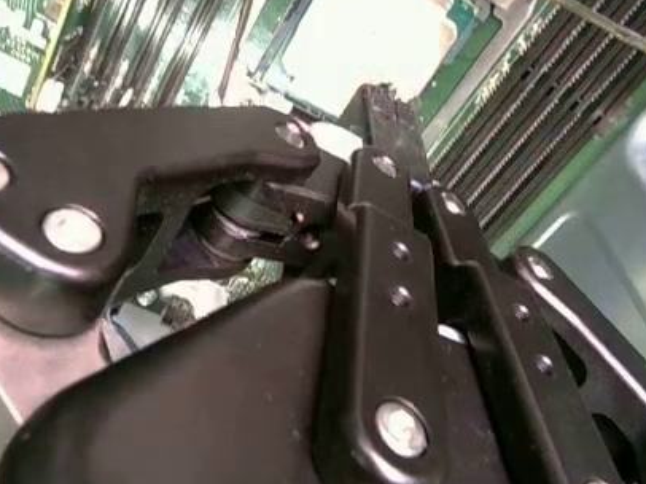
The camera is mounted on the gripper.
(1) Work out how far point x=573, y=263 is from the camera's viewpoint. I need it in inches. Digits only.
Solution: 8.2
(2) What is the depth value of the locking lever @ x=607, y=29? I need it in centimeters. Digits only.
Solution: 18.7
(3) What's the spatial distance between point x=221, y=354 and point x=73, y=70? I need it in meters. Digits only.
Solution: 0.150
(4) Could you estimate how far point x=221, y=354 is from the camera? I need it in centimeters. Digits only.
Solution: 7.3
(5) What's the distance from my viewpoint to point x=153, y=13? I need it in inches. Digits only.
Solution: 7.3
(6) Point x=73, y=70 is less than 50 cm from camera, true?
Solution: yes
